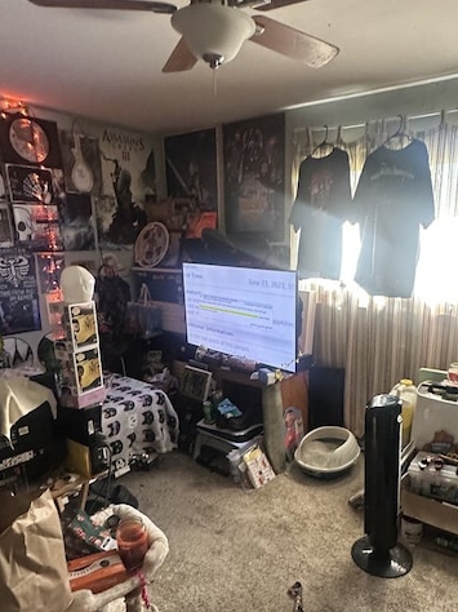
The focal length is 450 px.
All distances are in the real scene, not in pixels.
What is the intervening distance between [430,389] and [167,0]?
201 cm

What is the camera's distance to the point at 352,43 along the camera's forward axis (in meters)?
2.07

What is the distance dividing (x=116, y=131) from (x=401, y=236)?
7.57 feet

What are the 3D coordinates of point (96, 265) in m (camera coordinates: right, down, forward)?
(-1.00, -0.27, 3.60)

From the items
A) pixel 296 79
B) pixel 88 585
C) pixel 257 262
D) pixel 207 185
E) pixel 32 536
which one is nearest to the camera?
pixel 32 536

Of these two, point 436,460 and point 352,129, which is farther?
point 352,129

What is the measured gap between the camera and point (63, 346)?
215cm

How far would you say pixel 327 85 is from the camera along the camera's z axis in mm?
2637

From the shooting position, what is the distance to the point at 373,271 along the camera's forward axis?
2.70 meters

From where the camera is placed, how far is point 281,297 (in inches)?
103

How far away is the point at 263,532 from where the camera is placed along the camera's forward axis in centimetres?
213

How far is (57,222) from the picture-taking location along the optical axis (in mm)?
3340

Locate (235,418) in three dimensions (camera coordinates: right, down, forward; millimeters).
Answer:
(49, 747, 2820)

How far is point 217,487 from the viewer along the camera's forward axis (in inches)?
102

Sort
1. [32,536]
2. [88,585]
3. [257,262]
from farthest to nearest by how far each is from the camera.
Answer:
[257,262] > [88,585] > [32,536]

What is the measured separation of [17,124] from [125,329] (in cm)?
151

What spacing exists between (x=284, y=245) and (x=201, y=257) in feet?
1.95

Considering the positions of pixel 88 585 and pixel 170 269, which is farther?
pixel 170 269

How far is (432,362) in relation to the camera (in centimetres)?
261

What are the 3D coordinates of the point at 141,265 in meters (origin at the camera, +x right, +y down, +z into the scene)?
(-0.68, -0.29, 3.73)

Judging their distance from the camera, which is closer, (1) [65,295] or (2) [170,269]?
(1) [65,295]

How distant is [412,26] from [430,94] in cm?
80

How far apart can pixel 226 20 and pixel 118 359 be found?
274 centimetres
